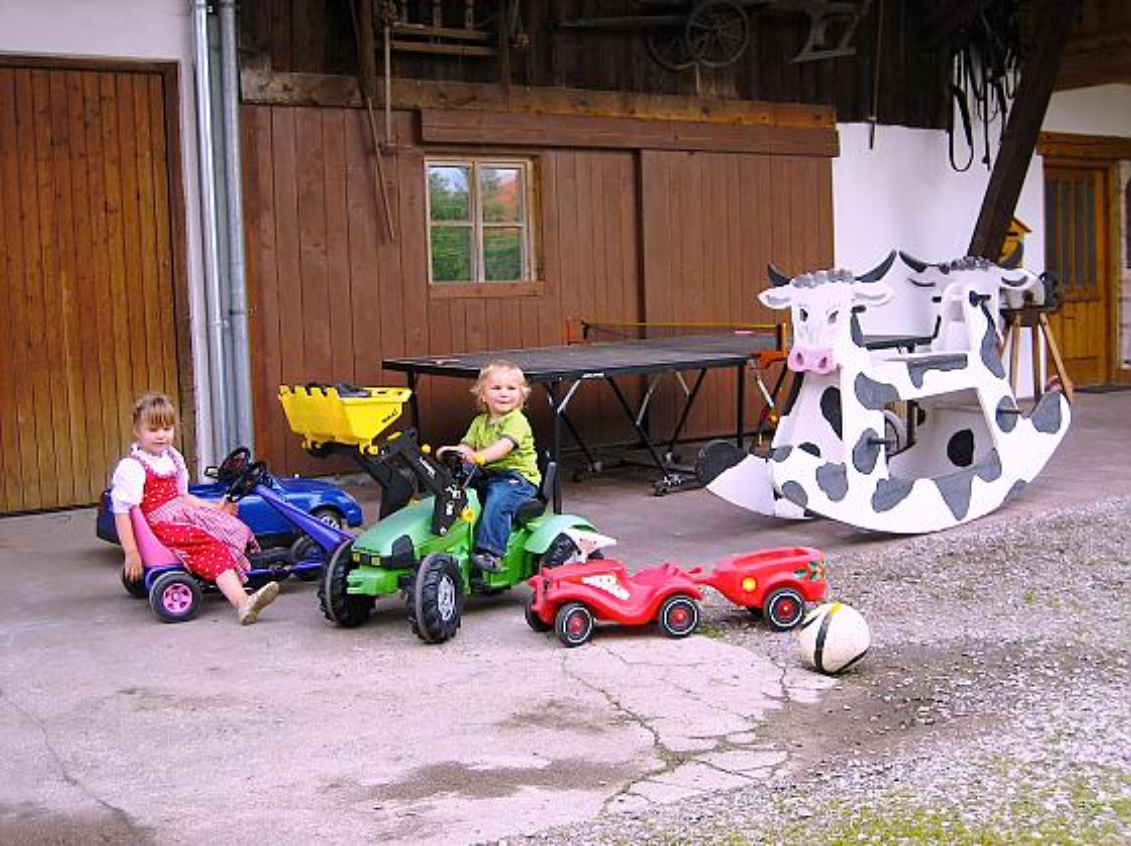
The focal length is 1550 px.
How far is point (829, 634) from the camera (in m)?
5.613
